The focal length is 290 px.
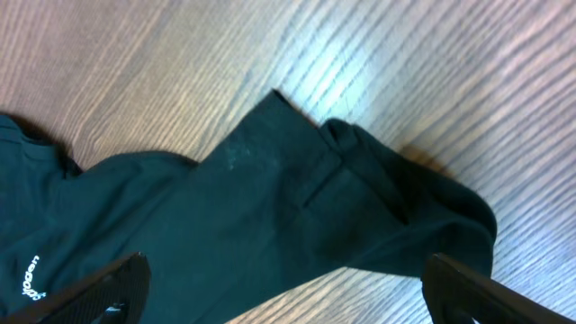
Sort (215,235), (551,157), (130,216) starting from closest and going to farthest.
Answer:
(551,157) → (215,235) → (130,216)

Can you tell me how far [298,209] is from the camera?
227mm

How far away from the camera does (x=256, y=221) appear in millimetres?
237

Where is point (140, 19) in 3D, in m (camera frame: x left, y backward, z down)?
(0.123, -0.246, -0.120)

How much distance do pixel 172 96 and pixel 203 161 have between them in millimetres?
63

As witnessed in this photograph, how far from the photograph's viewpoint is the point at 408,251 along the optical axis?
0.669 feet

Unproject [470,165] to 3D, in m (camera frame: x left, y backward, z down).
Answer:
(-0.123, -0.193, 0.003)

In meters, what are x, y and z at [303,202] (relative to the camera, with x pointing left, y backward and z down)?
(-0.014, -0.225, 0.032)

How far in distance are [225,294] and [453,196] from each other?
0.20m

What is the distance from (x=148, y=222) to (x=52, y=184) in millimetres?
106

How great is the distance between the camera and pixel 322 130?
0.21 m

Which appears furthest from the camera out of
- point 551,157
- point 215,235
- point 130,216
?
point 130,216

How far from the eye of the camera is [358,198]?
211mm

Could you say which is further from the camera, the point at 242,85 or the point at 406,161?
the point at 242,85

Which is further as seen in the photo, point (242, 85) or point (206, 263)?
point (206, 263)

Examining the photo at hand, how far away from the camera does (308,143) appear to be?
8.63 inches

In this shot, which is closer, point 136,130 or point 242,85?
point 242,85

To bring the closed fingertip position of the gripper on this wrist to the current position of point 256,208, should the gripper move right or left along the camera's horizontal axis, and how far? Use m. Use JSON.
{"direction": "left", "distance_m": 0.023}

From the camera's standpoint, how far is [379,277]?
221 mm

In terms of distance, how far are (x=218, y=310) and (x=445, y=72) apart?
26.4 cm

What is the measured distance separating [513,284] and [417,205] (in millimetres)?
86

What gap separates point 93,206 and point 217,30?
19.8 cm

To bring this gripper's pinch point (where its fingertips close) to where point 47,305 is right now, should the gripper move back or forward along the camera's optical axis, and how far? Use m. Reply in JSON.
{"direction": "back", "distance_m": 0.036}

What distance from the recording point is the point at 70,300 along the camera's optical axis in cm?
6.2

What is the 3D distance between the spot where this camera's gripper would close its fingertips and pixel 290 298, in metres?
0.17

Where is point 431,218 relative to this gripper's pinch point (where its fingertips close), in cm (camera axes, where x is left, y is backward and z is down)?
(-9.6, -9.5, 0.3)

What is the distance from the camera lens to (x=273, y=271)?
240 millimetres
